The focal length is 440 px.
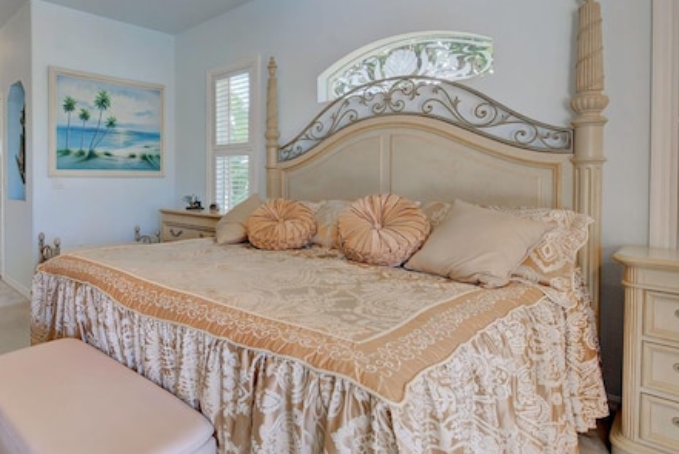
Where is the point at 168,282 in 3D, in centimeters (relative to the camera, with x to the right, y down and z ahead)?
(-68, 22, 167)

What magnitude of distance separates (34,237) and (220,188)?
181 cm

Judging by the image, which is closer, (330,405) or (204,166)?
(330,405)

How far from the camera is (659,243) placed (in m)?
2.35

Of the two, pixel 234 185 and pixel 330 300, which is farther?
pixel 234 185

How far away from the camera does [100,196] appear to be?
428cm

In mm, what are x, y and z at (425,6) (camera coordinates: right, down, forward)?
(542, -1441, 3024)

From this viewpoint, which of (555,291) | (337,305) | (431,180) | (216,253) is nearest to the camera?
(337,305)

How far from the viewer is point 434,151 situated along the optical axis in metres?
2.87

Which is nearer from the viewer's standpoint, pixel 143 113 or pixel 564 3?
pixel 564 3

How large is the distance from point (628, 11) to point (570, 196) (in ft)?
3.03

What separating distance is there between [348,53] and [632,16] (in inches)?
67.1

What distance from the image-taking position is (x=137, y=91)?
453 centimetres

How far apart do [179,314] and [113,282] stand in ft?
1.73

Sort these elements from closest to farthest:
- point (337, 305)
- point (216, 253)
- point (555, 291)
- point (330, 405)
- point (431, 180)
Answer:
point (330, 405)
point (337, 305)
point (555, 291)
point (216, 253)
point (431, 180)

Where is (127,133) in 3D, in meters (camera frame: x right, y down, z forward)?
(-2.27, -1.00, 4.46)

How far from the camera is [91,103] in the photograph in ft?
13.6

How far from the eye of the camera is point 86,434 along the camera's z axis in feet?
3.67

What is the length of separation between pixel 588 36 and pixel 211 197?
3.37 meters

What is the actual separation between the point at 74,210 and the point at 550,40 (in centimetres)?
411

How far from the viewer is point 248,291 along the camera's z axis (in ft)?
5.19

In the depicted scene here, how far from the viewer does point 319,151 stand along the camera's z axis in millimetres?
3414

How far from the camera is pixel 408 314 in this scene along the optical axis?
4.53 feet
